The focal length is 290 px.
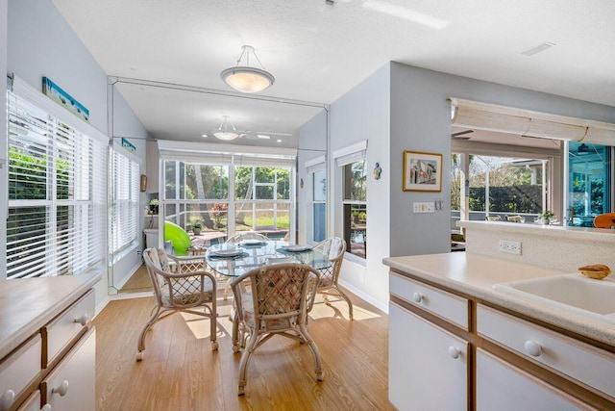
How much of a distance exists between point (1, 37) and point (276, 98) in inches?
133

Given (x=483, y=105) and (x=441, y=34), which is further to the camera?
(x=483, y=105)

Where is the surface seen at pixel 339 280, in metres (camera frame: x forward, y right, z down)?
(4.39, 0.49, 1.14)

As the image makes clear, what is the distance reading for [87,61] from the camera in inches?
118

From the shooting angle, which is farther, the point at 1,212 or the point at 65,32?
the point at 65,32

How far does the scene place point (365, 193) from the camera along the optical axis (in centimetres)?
379

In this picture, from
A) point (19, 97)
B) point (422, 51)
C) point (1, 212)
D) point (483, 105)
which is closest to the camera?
point (1, 212)

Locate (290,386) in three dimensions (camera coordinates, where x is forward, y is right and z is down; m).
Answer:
(1.91, -0.11, 1.19)

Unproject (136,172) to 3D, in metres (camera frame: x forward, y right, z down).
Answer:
(5.32, -3.13, -0.60)

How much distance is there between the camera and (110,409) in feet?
5.51

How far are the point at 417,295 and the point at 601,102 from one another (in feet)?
17.7

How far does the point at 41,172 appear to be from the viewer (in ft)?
7.22

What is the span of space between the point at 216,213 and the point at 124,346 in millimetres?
2776

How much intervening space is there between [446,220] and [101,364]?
355 centimetres

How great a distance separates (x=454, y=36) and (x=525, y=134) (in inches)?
87.3

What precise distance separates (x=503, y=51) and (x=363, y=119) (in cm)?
155

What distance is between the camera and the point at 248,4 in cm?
225

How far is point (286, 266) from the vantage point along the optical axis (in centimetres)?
187

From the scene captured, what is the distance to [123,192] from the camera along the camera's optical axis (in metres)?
4.47

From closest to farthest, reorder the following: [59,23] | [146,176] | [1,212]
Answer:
[1,212], [59,23], [146,176]

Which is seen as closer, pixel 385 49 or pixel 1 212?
pixel 1 212

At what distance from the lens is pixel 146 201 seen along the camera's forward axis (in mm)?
6168

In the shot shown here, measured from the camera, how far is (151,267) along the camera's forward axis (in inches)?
87.3
